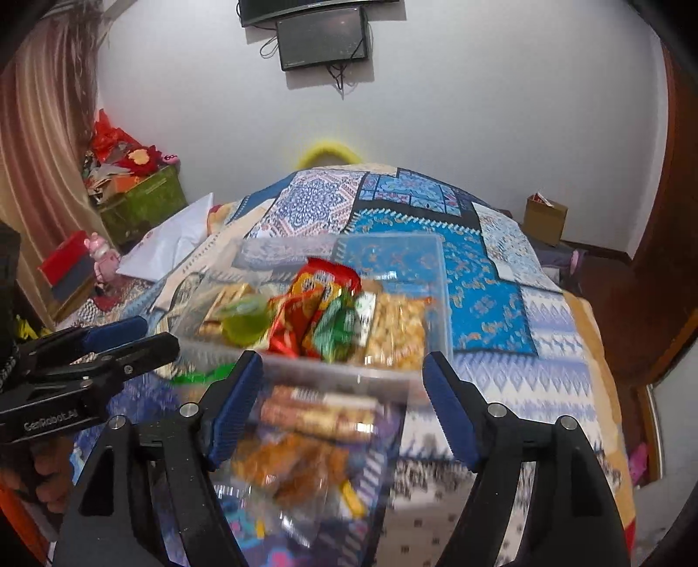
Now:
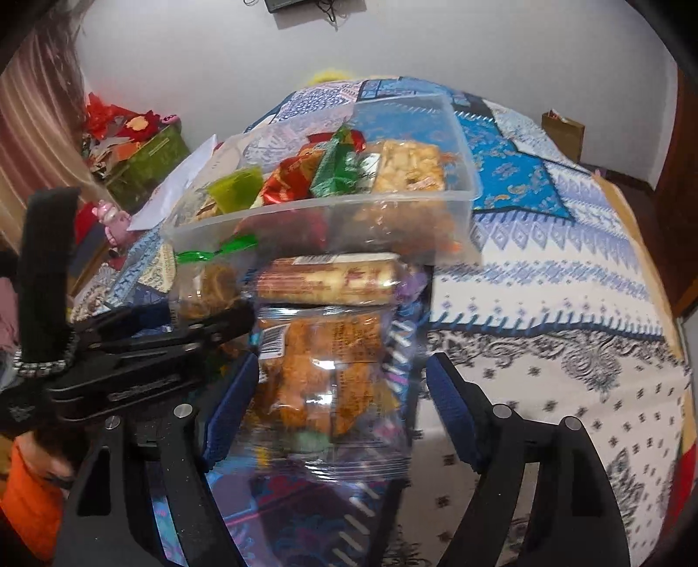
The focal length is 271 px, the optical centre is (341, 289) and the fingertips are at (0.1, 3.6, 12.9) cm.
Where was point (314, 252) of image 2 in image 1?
[309, 385]
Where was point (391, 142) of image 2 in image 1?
[385, 294]
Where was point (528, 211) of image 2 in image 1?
[495, 351]
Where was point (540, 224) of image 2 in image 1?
[503, 366]
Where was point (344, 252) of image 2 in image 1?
[334, 391]
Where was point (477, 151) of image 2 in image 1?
[460, 282]
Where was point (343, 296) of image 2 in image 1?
[333, 435]
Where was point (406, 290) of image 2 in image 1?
[382, 434]
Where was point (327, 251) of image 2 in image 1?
[320, 387]
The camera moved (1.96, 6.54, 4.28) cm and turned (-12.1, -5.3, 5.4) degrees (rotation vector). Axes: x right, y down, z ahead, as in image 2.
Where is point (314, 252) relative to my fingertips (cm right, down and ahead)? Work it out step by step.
Match in image 1: (309, 385)
Lens distortion: too large to triangulate
Depth: about 19.8 cm
Right of the camera = (x - centre x) * depth / focal length = (314 - 341) * 19.8 / 271 = -2.0 cm
Down from the camera = (y - centre y) * depth / focal length = (252 - 289) * 19.8 / 271 = -2.7 cm
Offset = (right, down, depth) - fingertips = (-2.0, -2.7, 19.8) - (0.1, 3.6, 12.9) = (-2.1, -6.3, 6.9) cm
Between the fingers? no
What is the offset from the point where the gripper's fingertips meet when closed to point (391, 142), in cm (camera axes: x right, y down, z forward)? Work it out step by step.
Match in image 1: (385, 294)
Lens distortion: too large to triangulate
Depth: about 18.1 cm
Right of the camera: about 3.8 cm
Down from the camera: about -11.2 cm
Offset = (right, down, depth) - fingertips = (3.8, -11.2, 18.1) - (0.1, 3.6, 12.9) = (3.7, -14.8, 5.2) cm
Between the fingers? no
